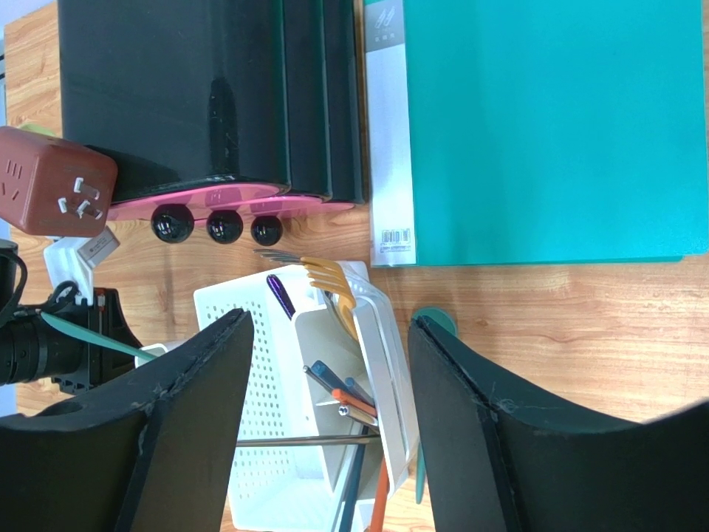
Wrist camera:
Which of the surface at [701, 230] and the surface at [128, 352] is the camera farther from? The surface at [128, 352].
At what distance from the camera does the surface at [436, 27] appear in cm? 39.3 cm.
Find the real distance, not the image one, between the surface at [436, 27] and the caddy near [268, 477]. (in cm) 42.6 cm.
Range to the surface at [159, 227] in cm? 33.6 cm.
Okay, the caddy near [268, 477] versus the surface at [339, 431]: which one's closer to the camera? The surface at [339, 431].
